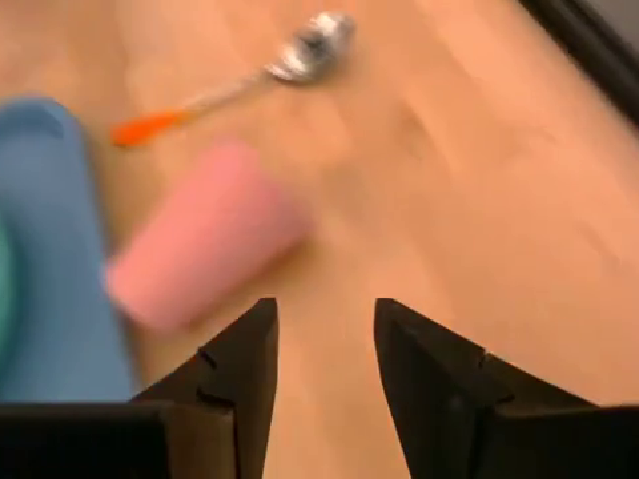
Looking through the camera, the spot at pixel [76, 370] is about 10 inches away.
The range from the camera to the spot at pixel [590, 69] is 12 inches.
Measured in 3D, the distance from the spot at pixel [450, 265] to the spot at pixel [543, 131] is 4 inches.
In this image, the depth of the spot at pixel [450, 265] is roughly 11 inches.
